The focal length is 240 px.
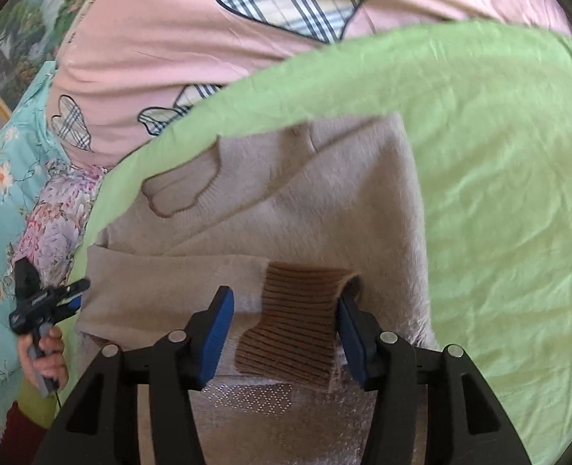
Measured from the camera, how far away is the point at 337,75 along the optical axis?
0.741 feet

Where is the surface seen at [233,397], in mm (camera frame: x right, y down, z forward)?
(-38, 119, 140)

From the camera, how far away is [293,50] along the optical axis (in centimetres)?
25.9

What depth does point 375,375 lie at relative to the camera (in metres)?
0.064

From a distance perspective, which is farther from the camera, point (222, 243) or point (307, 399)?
point (222, 243)

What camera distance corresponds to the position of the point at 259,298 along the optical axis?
137 millimetres

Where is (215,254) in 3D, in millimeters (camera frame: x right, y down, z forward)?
(-59, 18, 196)

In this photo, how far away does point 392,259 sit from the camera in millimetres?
120

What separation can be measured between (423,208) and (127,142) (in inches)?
21.61

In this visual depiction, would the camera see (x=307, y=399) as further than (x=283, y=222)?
No

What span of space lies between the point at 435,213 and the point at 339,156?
0.080 metres

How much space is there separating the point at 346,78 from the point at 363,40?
7.5cm

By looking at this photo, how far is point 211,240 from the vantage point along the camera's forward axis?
0.207 metres

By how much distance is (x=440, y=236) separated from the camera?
12.1cm

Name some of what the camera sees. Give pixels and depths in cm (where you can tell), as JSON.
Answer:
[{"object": "green sheet", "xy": [496, 192]}, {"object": "beige sweater", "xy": [303, 192], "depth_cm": 17.7}]

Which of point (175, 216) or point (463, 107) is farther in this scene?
point (175, 216)

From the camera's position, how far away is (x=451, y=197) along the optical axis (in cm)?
12.6

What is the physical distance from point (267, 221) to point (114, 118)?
426 millimetres
